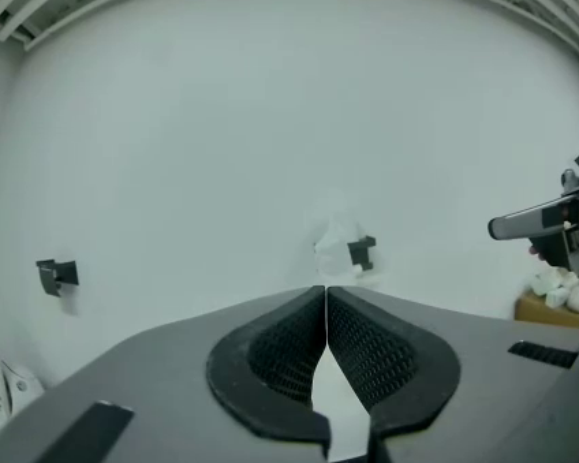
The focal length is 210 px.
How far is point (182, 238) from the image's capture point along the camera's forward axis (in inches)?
25.35

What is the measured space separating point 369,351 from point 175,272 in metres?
0.702

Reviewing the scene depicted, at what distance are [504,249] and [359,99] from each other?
88.1 cm

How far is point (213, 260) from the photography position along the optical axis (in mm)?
645

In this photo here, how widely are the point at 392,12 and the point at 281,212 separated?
1.105 metres

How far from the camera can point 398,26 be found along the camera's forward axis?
569 mm

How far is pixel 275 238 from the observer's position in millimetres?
636

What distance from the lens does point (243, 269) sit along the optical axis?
64.3 cm

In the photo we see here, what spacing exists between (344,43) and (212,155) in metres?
0.689

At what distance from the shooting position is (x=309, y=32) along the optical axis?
0.588 metres

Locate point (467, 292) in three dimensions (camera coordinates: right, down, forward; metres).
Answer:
(0.662, 0.273, 0.629)

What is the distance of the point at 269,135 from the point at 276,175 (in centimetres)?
13.6

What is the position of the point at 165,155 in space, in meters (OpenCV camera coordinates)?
(-0.431, -0.242, 0.630)

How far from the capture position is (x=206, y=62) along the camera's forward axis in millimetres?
606

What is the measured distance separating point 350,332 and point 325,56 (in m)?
0.871

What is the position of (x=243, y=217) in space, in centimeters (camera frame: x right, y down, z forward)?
(-14.1, -3.9, 63.5)

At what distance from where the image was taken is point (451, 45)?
56.2 cm

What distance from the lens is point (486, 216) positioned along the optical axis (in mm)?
612
